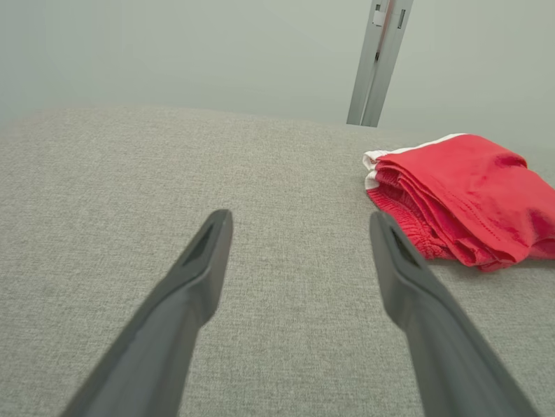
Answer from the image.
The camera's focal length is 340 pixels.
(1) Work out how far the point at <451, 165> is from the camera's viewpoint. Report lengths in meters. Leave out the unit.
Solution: 0.283
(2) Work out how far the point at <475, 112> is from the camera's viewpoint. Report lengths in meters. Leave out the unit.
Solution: 0.773
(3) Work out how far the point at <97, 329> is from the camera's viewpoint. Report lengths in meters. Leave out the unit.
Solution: 0.197
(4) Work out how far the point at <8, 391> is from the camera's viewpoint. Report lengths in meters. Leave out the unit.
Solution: 0.169
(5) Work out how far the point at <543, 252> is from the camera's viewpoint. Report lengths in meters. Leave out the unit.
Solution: 0.246
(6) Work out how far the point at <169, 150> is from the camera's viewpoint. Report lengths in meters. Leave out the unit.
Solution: 0.355
